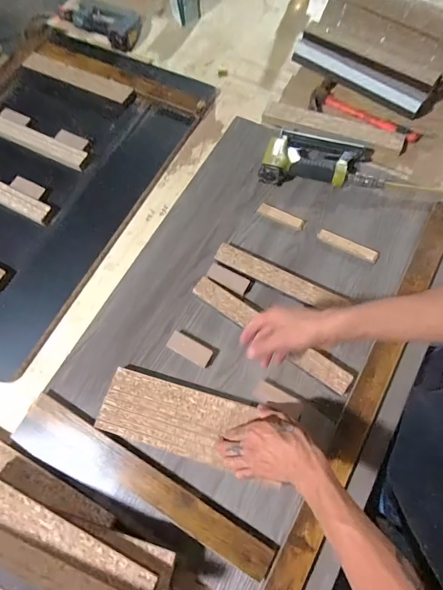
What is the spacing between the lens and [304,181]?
2.360 feet

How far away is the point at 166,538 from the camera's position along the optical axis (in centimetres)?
53.4

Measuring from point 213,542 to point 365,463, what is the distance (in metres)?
0.254

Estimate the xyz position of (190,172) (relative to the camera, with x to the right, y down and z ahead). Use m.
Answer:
(-0.068, -0.267, 0.761)

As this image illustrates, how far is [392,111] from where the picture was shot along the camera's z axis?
2.571ft

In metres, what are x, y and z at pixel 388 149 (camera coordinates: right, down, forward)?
(0.357, -0.312, 0.746)

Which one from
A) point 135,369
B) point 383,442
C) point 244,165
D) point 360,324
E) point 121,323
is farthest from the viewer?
point 244,165

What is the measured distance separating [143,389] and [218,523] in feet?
0.756

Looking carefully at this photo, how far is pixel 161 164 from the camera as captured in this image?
0.788 metres

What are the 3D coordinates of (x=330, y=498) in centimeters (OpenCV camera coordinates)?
(12.4, 23.1, 39.5)

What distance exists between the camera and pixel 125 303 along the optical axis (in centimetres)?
71.3

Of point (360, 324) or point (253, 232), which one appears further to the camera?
point (253, 232)

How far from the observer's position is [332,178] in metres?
0.706

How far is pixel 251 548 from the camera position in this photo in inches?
19.72

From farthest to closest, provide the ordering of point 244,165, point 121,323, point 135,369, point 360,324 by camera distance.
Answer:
point 244,165 → point 121,323 → point 135,369 → point 360,324

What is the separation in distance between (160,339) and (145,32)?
817 millimetres

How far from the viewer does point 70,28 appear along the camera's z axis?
0.913 meters

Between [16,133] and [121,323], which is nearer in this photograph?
[121,323]

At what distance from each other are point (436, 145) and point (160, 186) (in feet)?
1.994

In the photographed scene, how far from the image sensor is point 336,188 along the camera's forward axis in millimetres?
715

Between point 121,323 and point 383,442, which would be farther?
point 121,323

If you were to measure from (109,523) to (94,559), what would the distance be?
57 mm

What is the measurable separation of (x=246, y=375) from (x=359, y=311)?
0.767 ft
